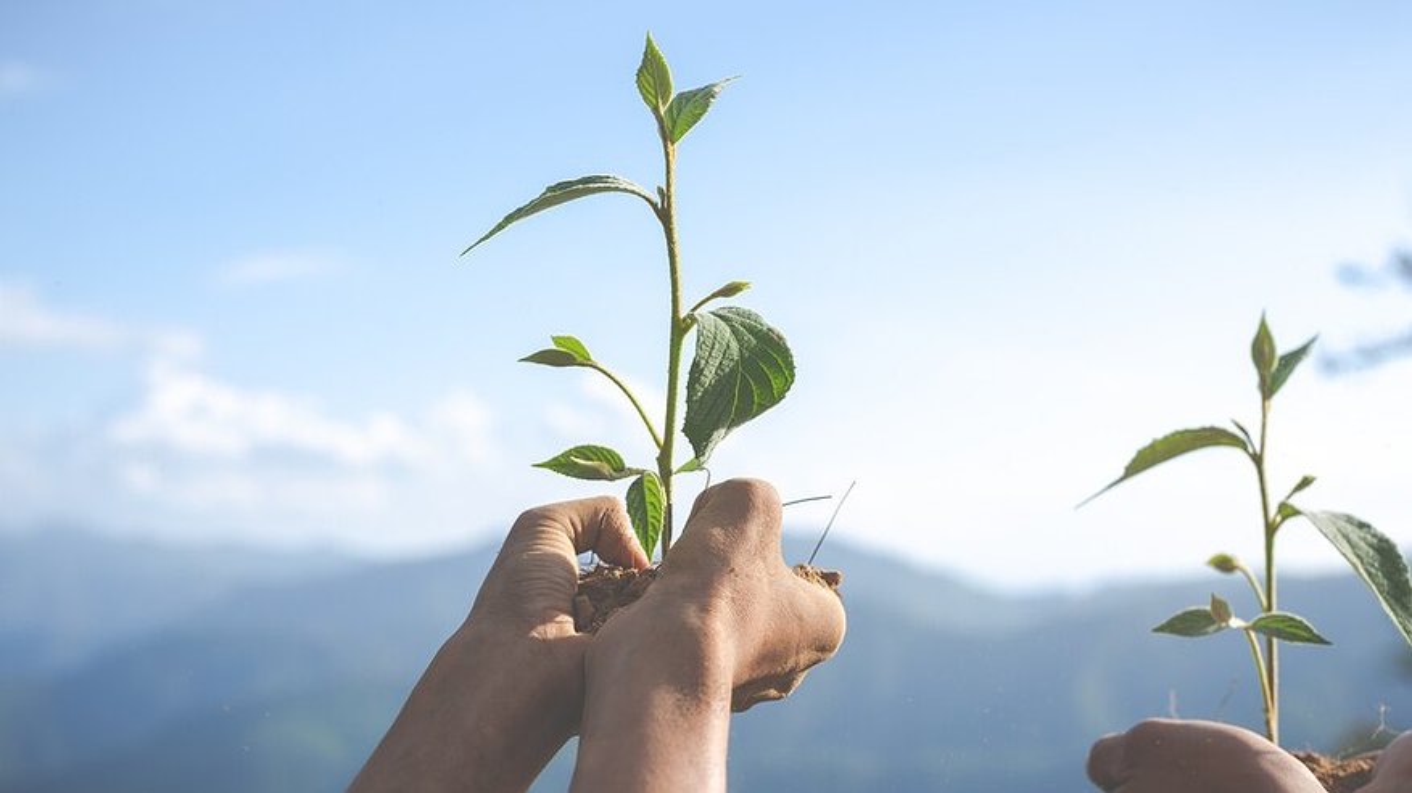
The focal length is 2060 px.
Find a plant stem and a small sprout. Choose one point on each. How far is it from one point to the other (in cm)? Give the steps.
Plant stem: at (673, 338), depth: about 85.3 cm
Small sprout: at (723, 333), depth: about 82.8 cm
Difference across the image: about 2.0 cm
Depth difference = 85.3 - 82.8 = 2.5 cm
Total distance = sqrt(difference across the image^2 + depth difference^2) = sqrt(2.0^2 + 2.5^2) = 3.2 cm
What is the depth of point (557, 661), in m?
0.789
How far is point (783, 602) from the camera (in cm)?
80.5
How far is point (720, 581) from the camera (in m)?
0.789
